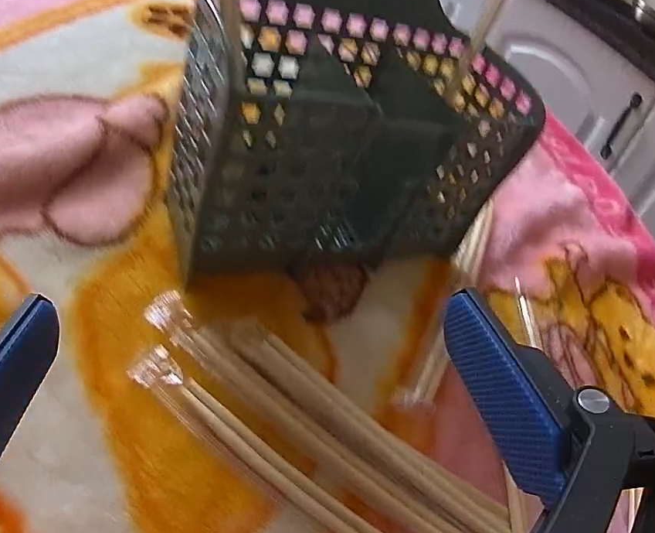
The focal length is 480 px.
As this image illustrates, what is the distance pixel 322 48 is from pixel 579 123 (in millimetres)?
724

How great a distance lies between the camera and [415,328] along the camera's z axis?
0.26 m

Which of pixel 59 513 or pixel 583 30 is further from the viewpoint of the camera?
pixel 583 30

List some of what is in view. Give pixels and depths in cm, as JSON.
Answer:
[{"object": "dark green perforated utensil basket", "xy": [346, 136], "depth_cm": 18.6}]

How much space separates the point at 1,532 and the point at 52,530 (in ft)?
0.06

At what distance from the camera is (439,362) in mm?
243

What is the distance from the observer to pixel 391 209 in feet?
0.79

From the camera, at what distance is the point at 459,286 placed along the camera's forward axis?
287mm

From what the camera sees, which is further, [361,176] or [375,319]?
[375,319]

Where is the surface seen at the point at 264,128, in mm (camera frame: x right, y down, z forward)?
(-22, -50, 166)

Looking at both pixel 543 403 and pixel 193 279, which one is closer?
pixel 543 403

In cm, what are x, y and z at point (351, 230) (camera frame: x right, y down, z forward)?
(1.3, -1.8, 24.9)

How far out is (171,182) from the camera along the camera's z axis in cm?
24.4

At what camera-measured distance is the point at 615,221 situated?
1.470 ft

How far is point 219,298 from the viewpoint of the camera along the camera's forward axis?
223 mm

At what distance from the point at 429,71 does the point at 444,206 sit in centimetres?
8.1

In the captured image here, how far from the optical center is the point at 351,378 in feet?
0.73

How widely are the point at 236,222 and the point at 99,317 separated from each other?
0.243 ft
